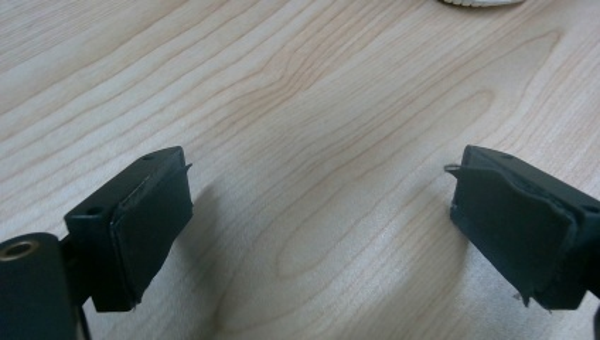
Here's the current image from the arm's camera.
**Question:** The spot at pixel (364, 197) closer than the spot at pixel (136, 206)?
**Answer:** no

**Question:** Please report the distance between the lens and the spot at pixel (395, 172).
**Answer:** 4.1 inches

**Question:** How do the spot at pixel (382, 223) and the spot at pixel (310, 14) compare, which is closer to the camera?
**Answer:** the spot at pixel (382, 223)

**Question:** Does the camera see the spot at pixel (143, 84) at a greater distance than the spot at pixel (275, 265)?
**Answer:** yes

